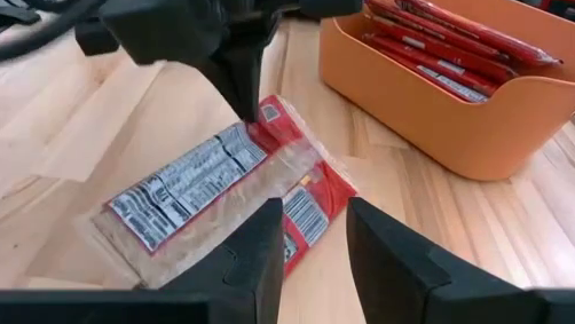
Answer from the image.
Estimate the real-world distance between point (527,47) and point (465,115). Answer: approximately 0.099 m
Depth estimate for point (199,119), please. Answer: approximately 0.357 m
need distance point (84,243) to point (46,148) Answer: approximately 0.106 m
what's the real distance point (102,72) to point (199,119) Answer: approximately 0.131 m
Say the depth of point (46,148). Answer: approximately 0.298 m
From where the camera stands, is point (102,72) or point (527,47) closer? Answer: point (527,47)
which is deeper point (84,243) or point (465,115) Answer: point (465,115)
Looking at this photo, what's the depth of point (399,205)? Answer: approximately 0.313 m
